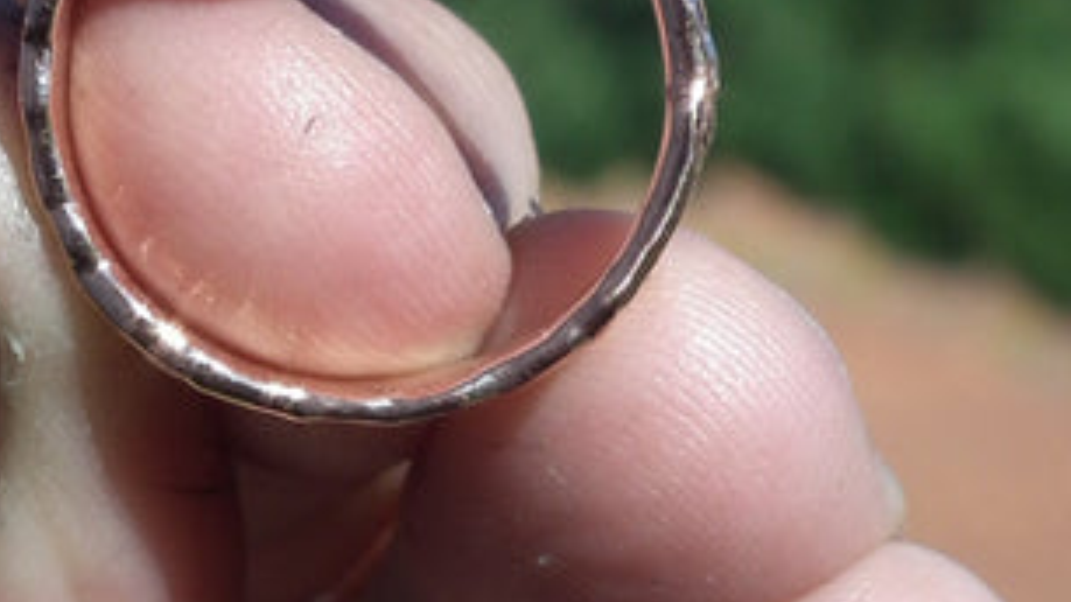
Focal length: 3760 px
Operator: Camera-to-ring shank range?
Robot: 12 centimetres
